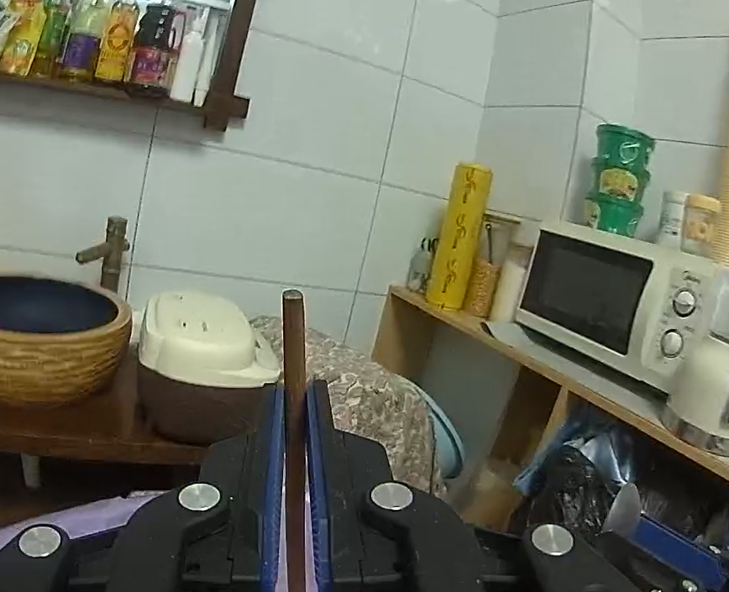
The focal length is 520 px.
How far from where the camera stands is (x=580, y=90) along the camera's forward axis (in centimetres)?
111.5

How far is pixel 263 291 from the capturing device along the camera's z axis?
1.263 metres

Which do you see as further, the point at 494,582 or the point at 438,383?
the point at 438,383

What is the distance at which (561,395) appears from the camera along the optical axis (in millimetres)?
902

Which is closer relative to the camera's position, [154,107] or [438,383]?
[154,107]

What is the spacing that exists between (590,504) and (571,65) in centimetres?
100.2

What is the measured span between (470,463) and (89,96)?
129.5 cm

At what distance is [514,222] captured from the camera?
1227 mm

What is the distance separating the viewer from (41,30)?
77.5cm

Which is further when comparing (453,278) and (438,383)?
(438,383)

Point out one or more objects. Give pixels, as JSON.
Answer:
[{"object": "brown wooden stick", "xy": [295, 510]}]

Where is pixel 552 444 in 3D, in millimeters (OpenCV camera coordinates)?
(355, 277, 892)

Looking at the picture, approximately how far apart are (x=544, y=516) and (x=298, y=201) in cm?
89.4

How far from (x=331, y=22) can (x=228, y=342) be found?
0.852m

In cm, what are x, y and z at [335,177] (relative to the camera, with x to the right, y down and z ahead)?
(-7.0, -29.6, 127.0)

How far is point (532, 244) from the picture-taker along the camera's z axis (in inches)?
45.13

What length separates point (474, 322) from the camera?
3.900 ft

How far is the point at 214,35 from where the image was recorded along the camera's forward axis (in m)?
1.024
